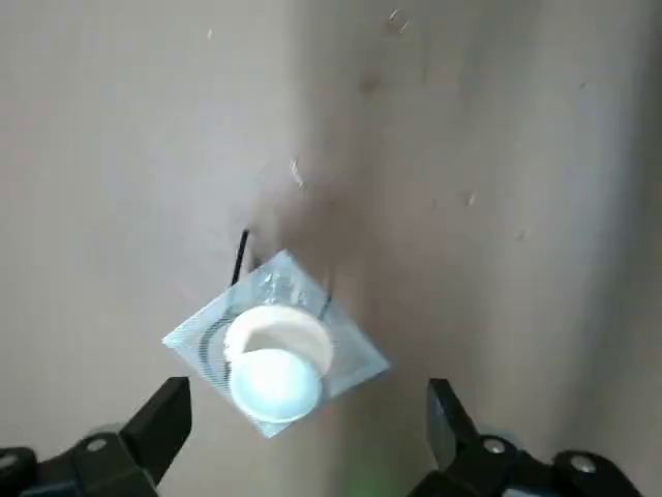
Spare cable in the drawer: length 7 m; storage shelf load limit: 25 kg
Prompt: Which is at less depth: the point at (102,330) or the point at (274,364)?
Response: The point at (274,364).

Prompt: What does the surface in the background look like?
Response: It is a plain, greyish-beige surface with a slight shine and a few small marks.

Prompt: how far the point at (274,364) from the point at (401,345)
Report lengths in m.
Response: About 0.215 m.

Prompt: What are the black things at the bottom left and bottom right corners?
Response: The gripper's fingers

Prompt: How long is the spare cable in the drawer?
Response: 7 m

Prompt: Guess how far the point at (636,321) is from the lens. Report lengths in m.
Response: About 0.453 m.

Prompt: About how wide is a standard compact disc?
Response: About 12 cm

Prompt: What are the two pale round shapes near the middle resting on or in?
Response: A see-through, bluish square item

